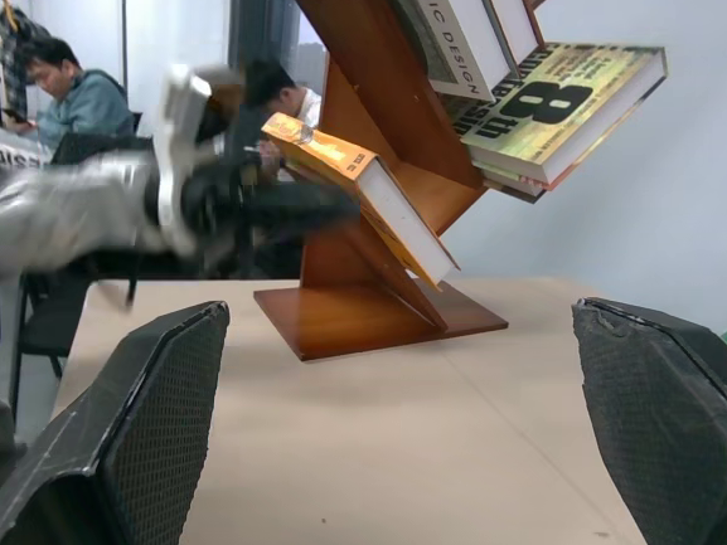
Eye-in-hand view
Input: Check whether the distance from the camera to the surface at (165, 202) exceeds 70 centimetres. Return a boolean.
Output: False
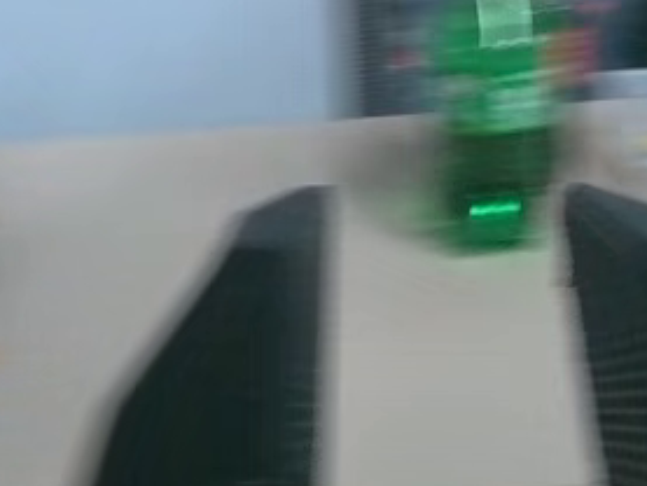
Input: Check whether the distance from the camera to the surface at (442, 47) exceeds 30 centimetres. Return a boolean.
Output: True
